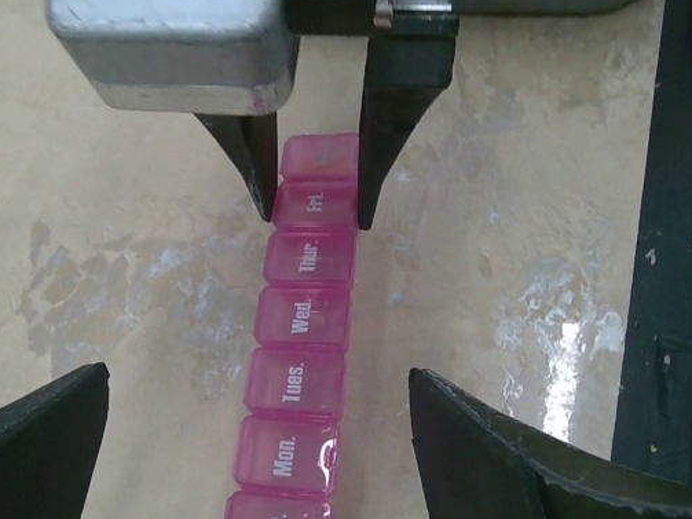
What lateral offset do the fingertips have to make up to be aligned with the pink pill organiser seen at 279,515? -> right: 6 mm
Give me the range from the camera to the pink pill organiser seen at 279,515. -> 191 mm
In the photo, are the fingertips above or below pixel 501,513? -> above
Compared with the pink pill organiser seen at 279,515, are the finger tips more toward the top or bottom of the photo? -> top
